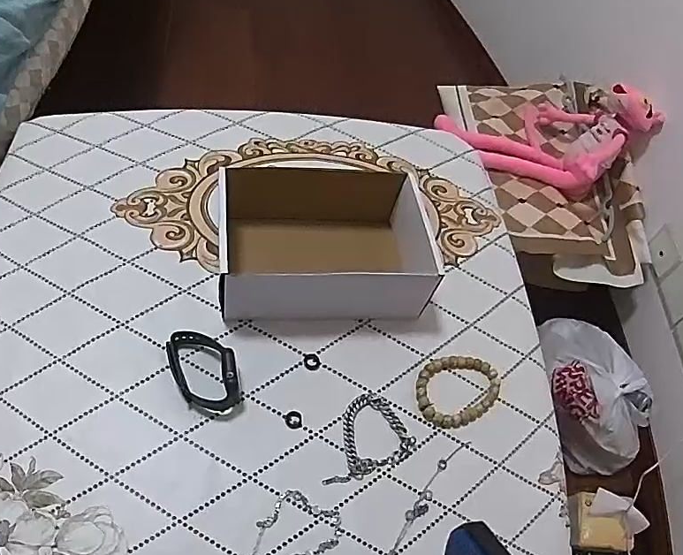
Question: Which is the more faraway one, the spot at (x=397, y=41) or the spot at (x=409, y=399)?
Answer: The spot at (x=397, y=41) is more distant.

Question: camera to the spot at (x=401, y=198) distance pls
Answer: The camera is 0.525 m from the spot at (x=401, y=198).

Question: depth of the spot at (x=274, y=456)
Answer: Maybe 0.399 m.

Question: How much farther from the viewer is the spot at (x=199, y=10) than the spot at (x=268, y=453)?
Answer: 1.233 m more distance.

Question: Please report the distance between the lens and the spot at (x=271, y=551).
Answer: Its depth is about 0.356 m.

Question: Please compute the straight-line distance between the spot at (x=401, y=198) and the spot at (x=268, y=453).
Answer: Around 0.272 m.

